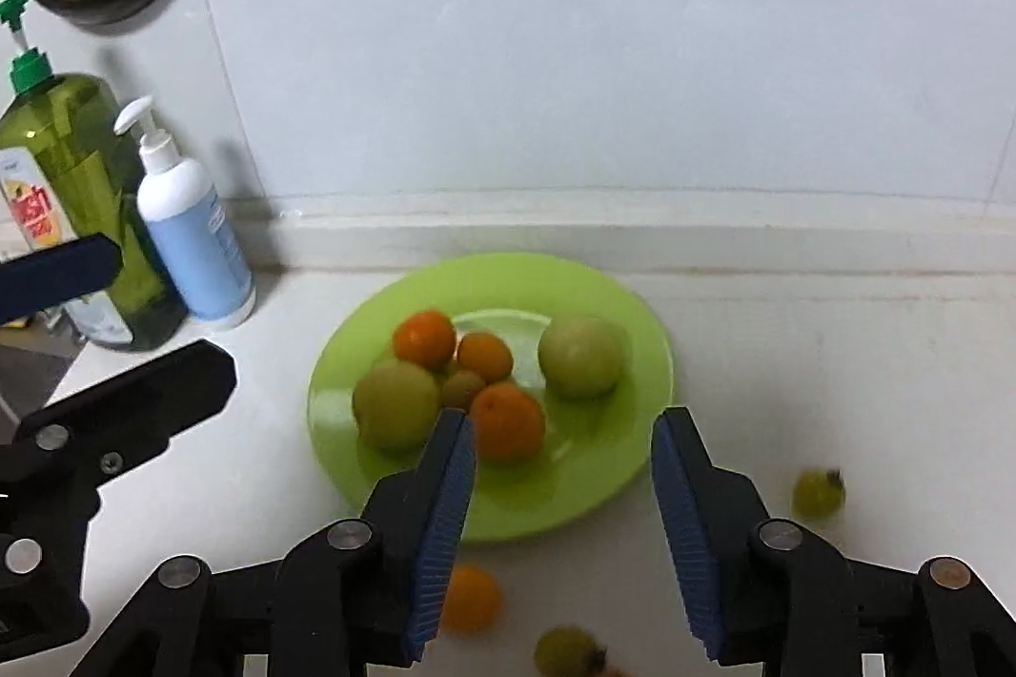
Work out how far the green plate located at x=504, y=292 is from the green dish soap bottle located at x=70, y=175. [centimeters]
approx 32.2 cm
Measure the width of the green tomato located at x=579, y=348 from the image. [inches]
1.9 in, roughly.
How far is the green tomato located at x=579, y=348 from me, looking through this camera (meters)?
The green tomato located at x=579, y=348 sits about 0.318 m away.
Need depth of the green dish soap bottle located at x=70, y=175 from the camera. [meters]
Close to 0.287 m.
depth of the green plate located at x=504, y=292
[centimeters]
The green plate located at x=504, y=292 sits about 40.2 cm away.
